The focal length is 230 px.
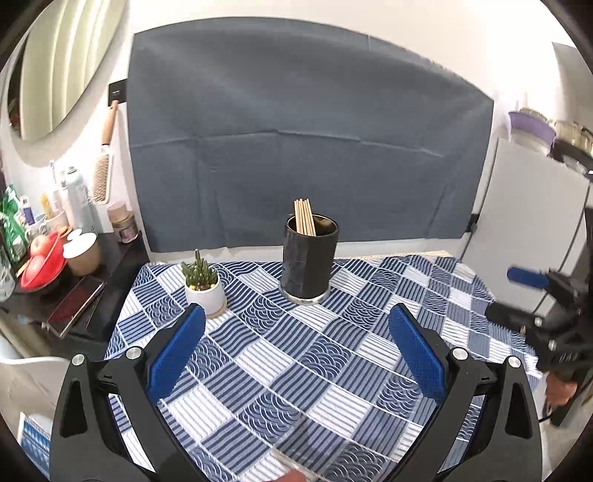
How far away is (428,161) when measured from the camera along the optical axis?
1.934 ft

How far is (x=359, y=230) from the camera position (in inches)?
26.58

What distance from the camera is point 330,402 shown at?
0.288 m

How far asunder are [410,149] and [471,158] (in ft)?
1.060

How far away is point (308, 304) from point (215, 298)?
0.637ft

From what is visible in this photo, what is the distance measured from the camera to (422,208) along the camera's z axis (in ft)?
2.229

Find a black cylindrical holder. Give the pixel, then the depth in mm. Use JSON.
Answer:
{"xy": [308, 260], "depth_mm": 427}

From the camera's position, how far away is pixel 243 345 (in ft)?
1.211

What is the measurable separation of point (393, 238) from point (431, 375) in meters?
0.721

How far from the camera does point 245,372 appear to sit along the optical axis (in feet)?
1.064

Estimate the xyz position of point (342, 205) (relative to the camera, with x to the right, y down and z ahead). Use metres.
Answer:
(0.131, -0.100, 0.620)

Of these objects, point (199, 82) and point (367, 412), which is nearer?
point (367, 412)

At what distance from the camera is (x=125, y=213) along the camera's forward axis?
1.539ft

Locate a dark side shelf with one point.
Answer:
(73,282)

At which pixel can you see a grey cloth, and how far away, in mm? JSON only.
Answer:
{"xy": [296, 141], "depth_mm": 504}

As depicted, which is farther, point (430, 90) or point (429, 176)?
point (429, 176)

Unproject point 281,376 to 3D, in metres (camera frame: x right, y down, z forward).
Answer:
(-0.022, 0.220, 0.324)

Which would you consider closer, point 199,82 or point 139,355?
point 139,355

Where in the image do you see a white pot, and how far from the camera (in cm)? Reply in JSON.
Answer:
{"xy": [202, 286], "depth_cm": 39.6}

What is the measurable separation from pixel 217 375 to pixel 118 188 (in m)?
0.526

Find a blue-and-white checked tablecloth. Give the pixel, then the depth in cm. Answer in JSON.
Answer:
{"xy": [315, 363], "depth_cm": 35.2}

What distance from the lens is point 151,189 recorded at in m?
0.492
